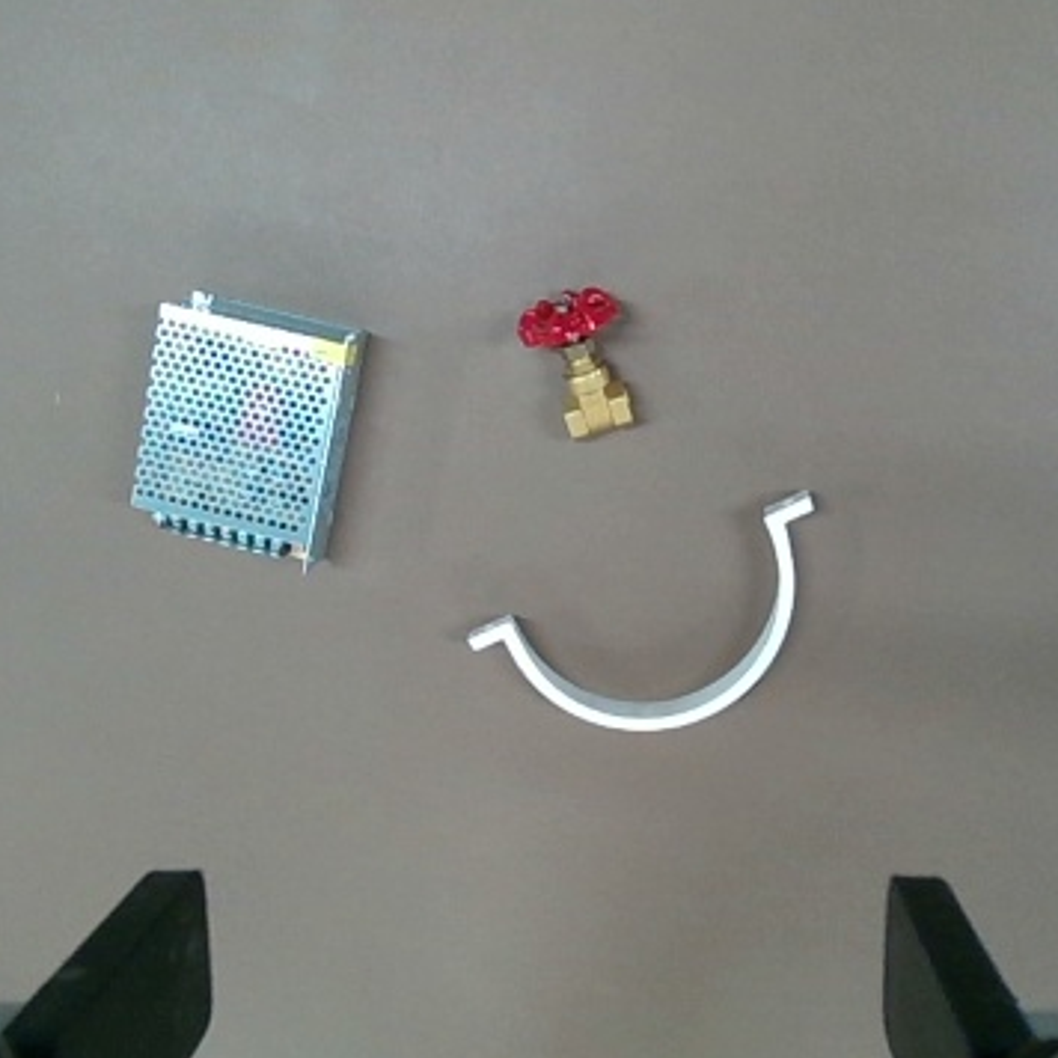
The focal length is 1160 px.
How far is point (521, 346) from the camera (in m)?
0.616
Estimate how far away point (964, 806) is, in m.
0.649
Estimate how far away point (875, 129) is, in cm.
58.7
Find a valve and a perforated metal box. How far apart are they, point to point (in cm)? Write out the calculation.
Valve: pixel (560, 325), depth ≈ 57.3 cm
Perforated metal box: pixel (248, 384), depth ≈ 59.6 cm
Gap across the image ≈ 16.5 cm
Depth gap = 59.6 − 57.3 = 2.3 cm
Distance = √(gap across the image² + depth gap²) = √(16.5² + 2.3²) = 16.7 cm
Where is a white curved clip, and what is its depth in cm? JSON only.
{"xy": [631, 714], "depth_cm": 63.1}
